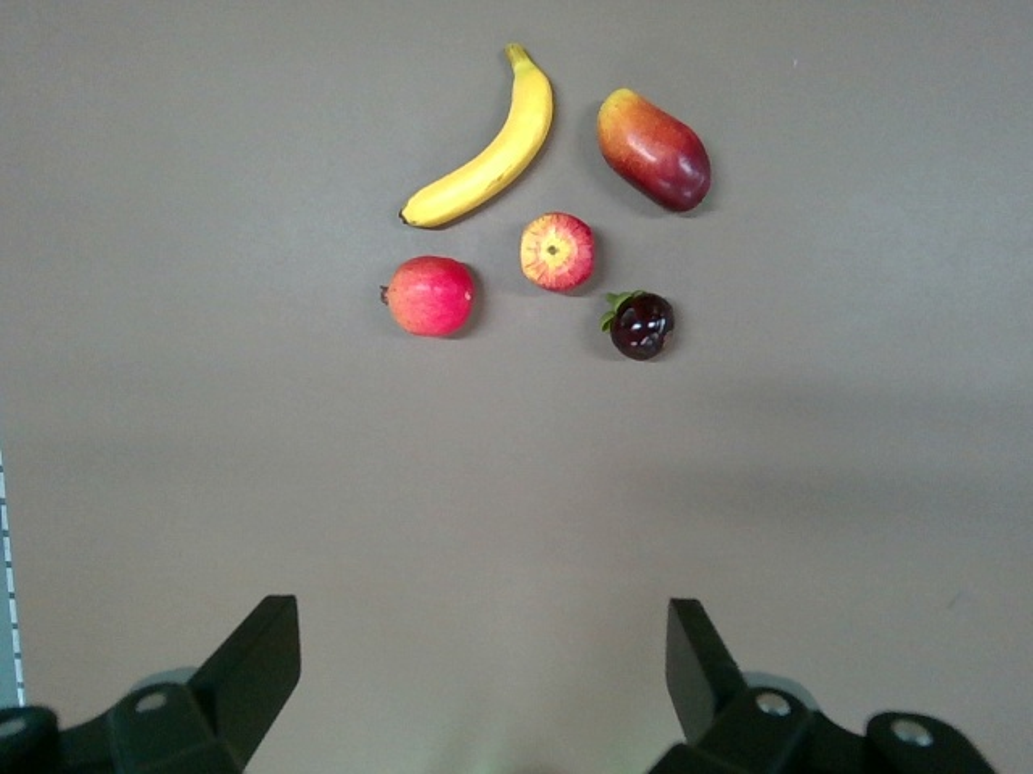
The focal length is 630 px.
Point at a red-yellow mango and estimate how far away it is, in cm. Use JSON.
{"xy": [654, 149], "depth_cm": 52.3}
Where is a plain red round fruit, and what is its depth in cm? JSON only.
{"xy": [430, 295], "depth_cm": 55.8}
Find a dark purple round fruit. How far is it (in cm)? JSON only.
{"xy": [641, 324], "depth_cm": 55.1}
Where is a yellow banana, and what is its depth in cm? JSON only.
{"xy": [489, 153], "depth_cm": 56.6}
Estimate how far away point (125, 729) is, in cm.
9.7
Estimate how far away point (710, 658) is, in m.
0.121
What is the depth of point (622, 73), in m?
0.569
